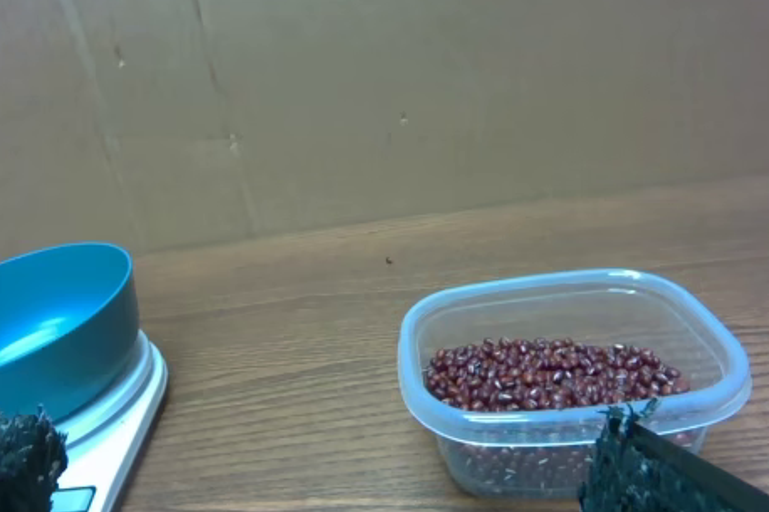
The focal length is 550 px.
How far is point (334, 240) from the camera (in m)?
0.601
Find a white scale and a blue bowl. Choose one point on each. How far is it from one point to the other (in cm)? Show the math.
White scale: at (104, 428), depth ≈ 35.0 cm
Blue bowl: at (56, 339), depth ≈ 30.8 cm
Difference in the image plane ≈ 6.6 cm
Depth difference = 35.0 - 30.8 = 4.2 cm
Straight-line distance = sqrt(difference in the image plane^2 + depth difference^2) = sqrt(6.6^2 + 4.2^2) = 7.8 cm
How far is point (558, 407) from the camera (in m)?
0.272
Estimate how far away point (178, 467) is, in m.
0.344
